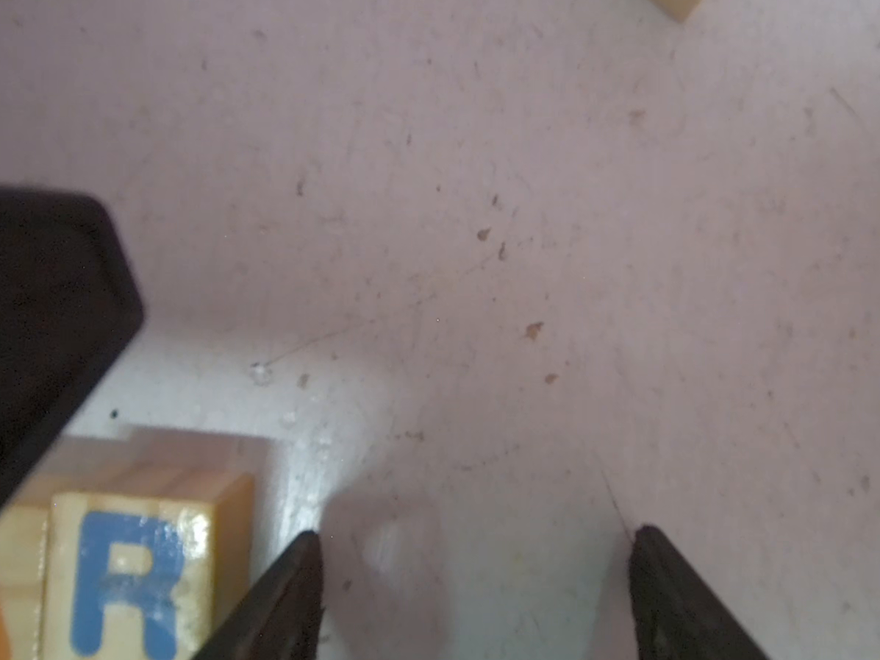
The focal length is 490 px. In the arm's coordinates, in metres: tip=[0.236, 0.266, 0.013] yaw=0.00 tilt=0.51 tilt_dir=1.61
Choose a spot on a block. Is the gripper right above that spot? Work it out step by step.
Block: pixel (151, 535)
Spot straight below the gripper: (486, 545)
Error right in the picture ~ -0.061 m
Error up in the picture ~ 0.006 m
Picture right, in the arm's axes = (cos(yaw), sin(yaw)) = (cos(0.00), sin(0.00)) = (1.000, 0.000)
Picture up, in the arm's axes = (-sin(yaw), cos(yaw)) = (0.000, 1.000)
Move = error right * picture right + error up * picture up = -0.061 * (1.000, 0.000) + 0.006 * (0.000, 1.000) = (-0.061, 0.006) m
New position = tip + move = (0.236, 0.266) + (-0.061, 0.006) = (0.175, 0.272) m
Distance to move = sqrt((-0.061)**2 + 0.006**2) = 0.061 m
Lined up (within 0.02 m)? 0.061 >= 0.02, so no
